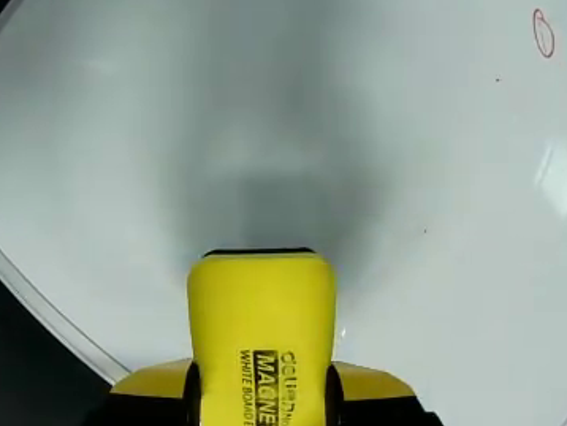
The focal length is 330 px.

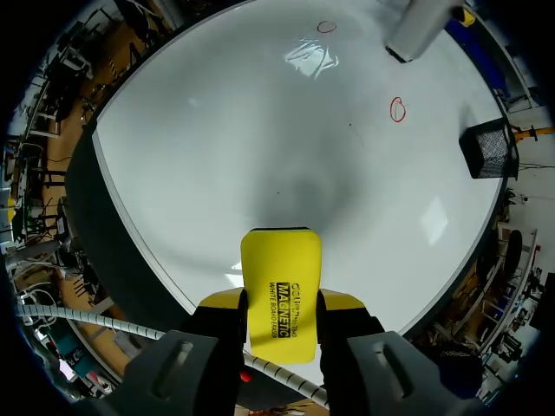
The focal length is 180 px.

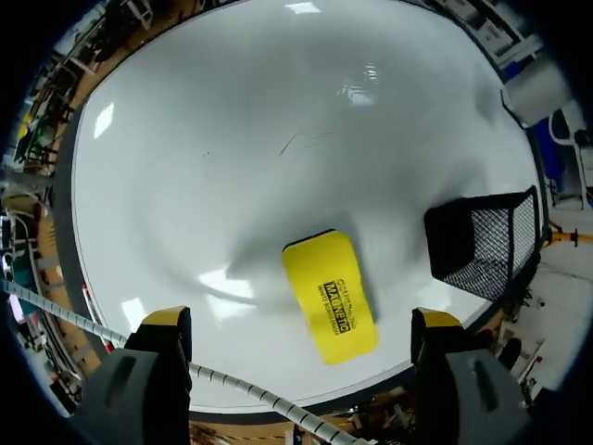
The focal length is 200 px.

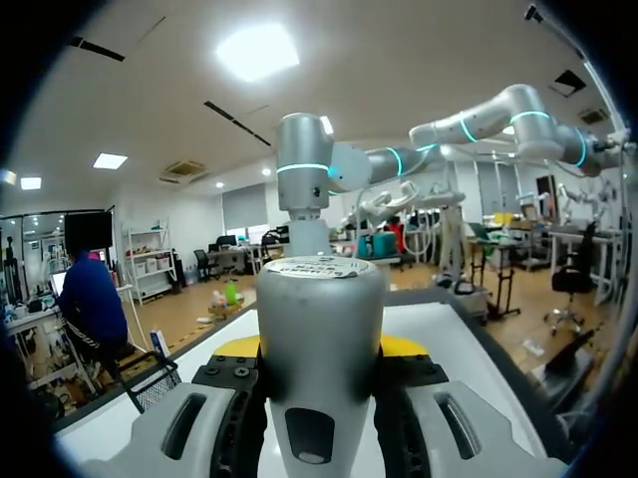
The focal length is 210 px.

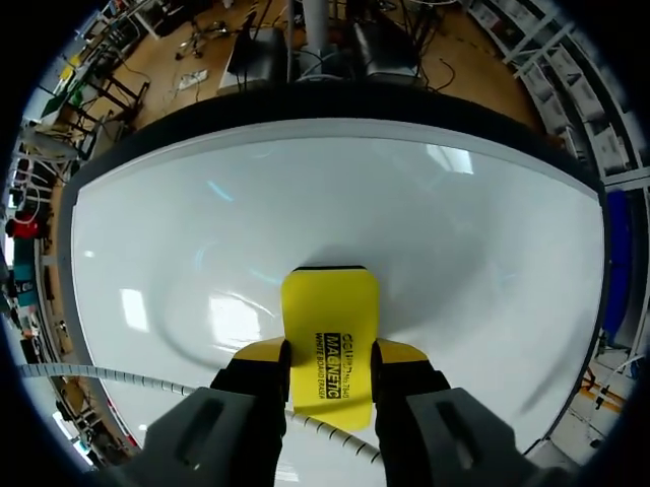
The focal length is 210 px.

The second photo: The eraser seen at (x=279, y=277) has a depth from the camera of ten centimetres.
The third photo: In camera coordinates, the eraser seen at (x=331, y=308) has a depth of thirteen centimetres.
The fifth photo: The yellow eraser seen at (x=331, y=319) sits ten centimetres from the camera.
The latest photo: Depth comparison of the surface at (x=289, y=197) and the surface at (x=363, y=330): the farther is the surface at (x=289, y=197).
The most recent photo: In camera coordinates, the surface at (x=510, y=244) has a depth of thirteen centimetres.
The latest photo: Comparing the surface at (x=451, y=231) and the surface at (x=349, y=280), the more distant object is the surface at (x=451, y=231).
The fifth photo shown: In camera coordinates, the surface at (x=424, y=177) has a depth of thirteen centimetres.
